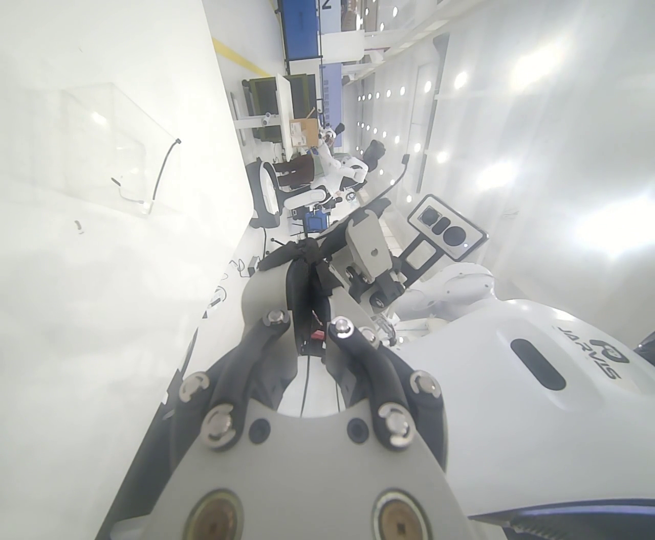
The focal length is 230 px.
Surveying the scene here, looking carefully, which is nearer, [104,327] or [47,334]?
[47,334]

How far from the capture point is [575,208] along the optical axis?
2.939m

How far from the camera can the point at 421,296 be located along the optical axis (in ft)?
1.731

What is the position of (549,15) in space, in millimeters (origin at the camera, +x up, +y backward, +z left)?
(3274, -2953, -3035)

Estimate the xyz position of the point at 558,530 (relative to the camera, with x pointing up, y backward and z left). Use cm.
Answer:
(-27.7, -24.1, -25.7)

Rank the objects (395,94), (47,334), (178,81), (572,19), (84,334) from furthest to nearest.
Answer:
1. (395,94)
2. (572,19)
3. (178,81)
4. (84,334)
5. (47,334)

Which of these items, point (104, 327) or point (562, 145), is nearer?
point (104, 327)

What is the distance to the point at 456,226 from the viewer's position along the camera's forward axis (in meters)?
0.207

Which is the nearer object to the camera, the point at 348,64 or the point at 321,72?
the point at 321,72

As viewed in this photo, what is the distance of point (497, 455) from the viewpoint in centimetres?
26.5

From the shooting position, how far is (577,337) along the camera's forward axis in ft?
0.950

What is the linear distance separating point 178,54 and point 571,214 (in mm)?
4455

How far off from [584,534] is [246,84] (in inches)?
131.38

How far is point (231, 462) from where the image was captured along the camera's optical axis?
0.180ft

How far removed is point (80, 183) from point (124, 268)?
3.38 inches

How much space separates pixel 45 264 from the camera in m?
0.175

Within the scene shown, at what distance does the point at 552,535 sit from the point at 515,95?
5133mm

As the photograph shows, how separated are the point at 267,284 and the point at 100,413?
22.1 cm

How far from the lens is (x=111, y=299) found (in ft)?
0.743

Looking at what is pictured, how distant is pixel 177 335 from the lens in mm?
320

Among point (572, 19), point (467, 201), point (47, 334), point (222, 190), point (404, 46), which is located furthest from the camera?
point (404, 46)

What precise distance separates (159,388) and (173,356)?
40 mm

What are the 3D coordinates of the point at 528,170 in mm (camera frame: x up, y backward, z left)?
(1464, -3404, -3187)
